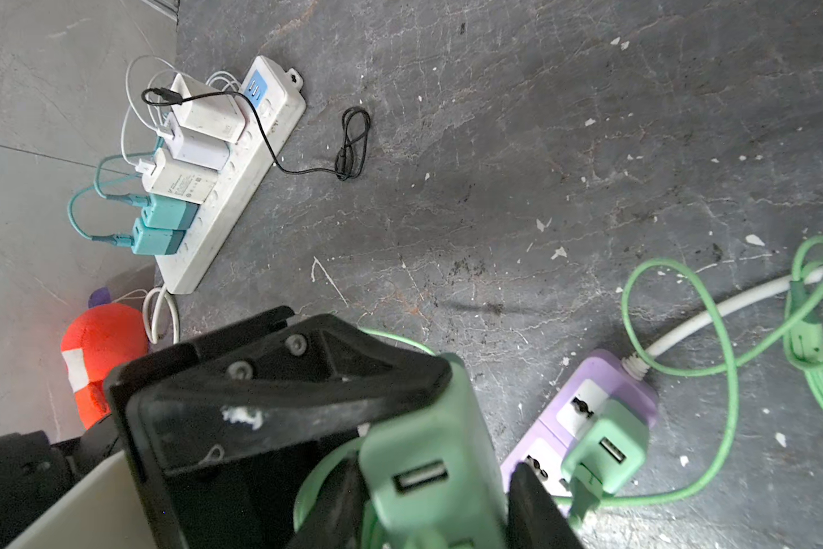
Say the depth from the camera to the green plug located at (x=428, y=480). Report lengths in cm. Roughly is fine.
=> approximately 8 cm
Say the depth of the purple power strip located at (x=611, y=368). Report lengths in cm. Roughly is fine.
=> approximately 23 cm
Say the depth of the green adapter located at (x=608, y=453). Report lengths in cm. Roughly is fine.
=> approximately 19 cm
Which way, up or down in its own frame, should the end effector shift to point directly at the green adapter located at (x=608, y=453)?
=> down
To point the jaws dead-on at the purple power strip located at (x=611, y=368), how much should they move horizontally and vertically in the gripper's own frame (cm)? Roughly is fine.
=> 11 cm to the right, 7 cm down
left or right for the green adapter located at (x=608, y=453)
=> right
